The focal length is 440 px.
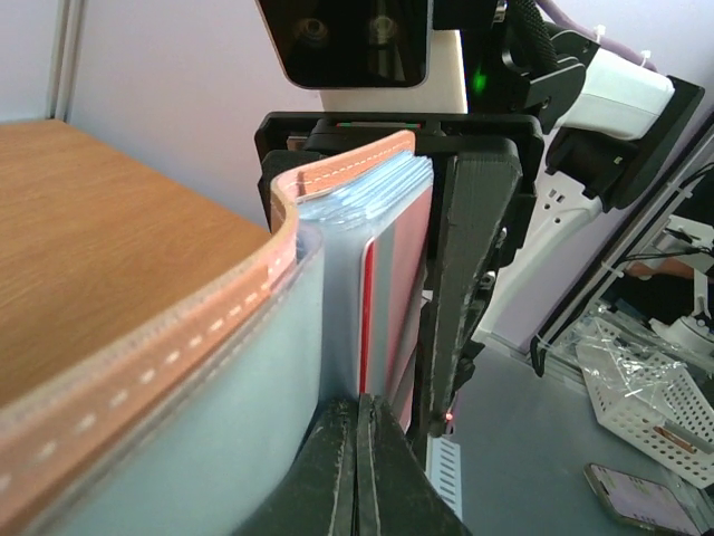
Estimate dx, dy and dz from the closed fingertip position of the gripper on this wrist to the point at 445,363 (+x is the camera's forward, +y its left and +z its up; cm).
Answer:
(1.6, -2.3, 0.9)

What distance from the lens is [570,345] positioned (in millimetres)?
851

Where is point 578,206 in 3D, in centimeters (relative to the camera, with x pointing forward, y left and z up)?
(43.3, -22.4, 5.9)

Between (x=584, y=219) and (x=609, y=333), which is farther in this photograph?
(x=609, y=333)

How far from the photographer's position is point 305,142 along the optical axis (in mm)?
162

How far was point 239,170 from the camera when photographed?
2.609 ft

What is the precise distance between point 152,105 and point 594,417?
95.5 cm

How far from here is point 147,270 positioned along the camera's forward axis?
0.56 metres

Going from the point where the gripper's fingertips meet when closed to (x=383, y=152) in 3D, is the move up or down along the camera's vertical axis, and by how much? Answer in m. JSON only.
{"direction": "up", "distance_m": 0.064}

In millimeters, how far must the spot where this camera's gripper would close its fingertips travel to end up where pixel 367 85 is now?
98

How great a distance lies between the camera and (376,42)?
0.393 feet

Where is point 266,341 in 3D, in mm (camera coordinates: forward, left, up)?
(68, 14, -12)

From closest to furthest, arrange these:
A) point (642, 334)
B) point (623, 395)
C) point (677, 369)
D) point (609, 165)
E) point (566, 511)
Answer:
point (609, 165), point (566, 511), point (623, 395), point (677, 369), point (642, 334)

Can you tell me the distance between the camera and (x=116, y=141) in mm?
823

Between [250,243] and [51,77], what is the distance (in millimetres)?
481

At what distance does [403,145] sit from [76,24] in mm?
874

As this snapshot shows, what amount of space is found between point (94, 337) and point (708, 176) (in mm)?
840

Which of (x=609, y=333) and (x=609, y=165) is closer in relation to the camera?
(x=609, y=165)

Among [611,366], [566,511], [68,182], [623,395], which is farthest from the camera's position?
[611,366]

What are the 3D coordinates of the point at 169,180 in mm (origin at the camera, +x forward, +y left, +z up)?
(789, 335, 153)

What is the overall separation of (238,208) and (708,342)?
126.7cm

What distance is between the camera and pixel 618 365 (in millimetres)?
751

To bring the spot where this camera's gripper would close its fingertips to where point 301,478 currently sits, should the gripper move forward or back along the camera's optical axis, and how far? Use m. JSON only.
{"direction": "back", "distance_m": 0.034}

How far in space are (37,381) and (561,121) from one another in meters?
0.47

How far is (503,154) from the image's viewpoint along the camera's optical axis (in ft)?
0.43

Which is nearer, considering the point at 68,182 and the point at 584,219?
the point at 584,219

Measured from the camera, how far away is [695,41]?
1.947ft
